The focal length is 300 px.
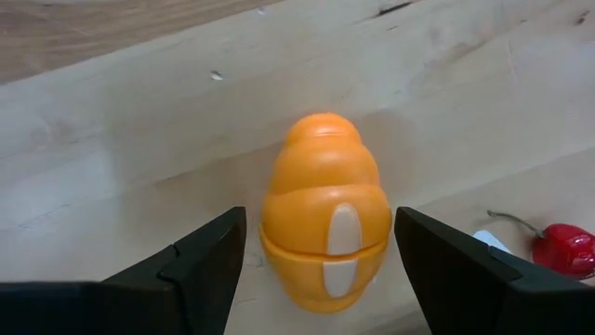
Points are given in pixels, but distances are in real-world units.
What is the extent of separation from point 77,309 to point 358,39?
4.06 inches

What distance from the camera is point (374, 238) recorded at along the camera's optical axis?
0.302 feet

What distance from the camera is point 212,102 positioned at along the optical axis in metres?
0.103

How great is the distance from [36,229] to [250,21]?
10.5cm

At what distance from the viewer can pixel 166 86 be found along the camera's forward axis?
100mm

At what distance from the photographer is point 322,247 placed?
0.089m

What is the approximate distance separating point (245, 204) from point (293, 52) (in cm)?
5.8

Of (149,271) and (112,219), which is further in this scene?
(112,219)

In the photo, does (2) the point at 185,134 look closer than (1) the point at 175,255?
No

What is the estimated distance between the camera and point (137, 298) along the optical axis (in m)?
0.045

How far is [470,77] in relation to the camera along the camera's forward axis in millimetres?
113

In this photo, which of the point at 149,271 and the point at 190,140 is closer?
the point at 149,271

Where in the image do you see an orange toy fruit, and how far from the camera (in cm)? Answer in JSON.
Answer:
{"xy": [325, 212], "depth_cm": 8.7}

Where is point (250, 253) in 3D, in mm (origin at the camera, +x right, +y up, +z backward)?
(-20, -33, -121)

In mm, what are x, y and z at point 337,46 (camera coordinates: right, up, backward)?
(13, 42, -103)

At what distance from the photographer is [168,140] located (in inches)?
4.12

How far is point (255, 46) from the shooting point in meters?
0.100

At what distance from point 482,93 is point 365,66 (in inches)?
1.91
